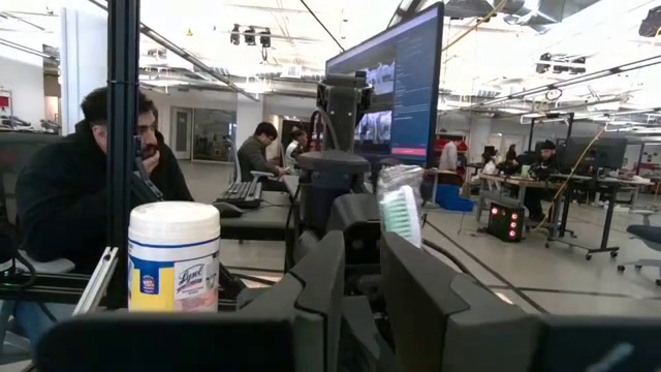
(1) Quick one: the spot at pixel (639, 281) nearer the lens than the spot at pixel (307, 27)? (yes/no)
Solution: Yes.
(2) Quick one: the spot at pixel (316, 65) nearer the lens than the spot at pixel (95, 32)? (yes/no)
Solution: No.
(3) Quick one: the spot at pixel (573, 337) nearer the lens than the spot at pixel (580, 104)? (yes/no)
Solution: Yes.
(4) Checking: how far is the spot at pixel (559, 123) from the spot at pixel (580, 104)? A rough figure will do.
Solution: Around 0.4 m.
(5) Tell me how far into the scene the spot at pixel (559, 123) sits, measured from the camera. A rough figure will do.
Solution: Around 5.2 m.
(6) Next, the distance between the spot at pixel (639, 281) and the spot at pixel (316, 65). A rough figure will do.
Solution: Around 4.9 m.
